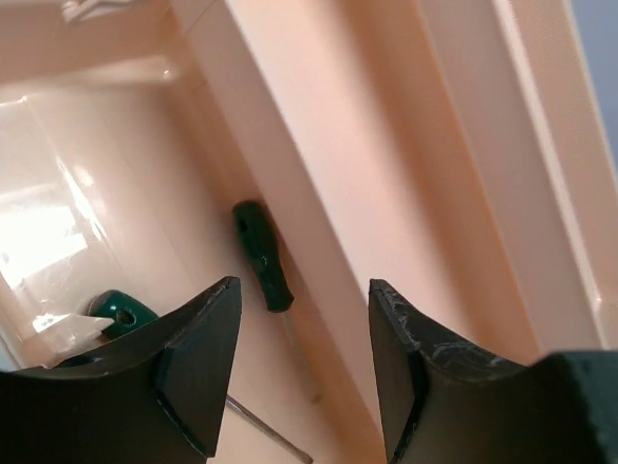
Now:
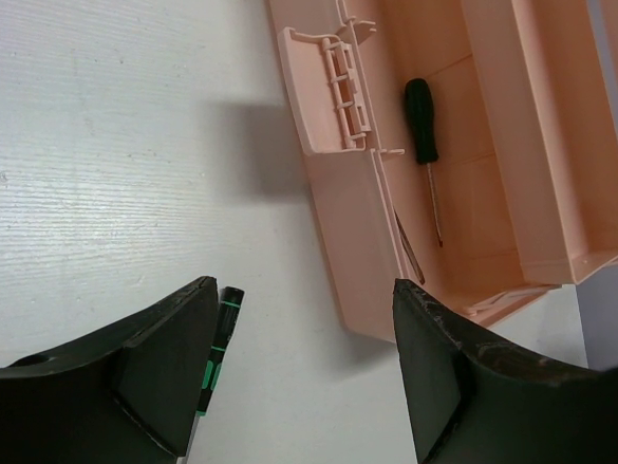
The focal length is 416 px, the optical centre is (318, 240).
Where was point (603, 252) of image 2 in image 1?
hidden
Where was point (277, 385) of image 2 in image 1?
out of view
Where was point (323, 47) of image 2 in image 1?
hidden
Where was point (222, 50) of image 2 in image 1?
out of view
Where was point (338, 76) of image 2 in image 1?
hidden
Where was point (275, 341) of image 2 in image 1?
out of view
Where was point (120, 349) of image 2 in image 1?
on the gripper
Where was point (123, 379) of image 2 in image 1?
on the gripper
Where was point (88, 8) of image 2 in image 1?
out of view
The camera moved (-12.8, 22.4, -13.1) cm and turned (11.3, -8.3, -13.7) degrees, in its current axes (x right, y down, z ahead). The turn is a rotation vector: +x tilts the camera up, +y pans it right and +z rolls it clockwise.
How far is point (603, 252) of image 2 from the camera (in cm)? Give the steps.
Same point in image 1: hidden, so can't triangulate
Depth ≈ 41.2 cm
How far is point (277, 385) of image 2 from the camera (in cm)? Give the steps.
Same point in image 1: out of view, so can't triangulate
Depth ≈ 35.4 cm
